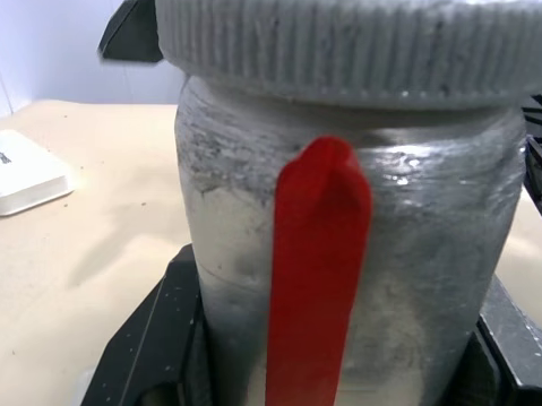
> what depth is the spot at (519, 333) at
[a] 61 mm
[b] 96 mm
a
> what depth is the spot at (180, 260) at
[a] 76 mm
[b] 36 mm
a
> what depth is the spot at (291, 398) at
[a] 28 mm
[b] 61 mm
b
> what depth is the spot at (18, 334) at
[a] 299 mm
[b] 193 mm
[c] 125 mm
a
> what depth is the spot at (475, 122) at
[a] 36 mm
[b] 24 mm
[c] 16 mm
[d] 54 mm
d
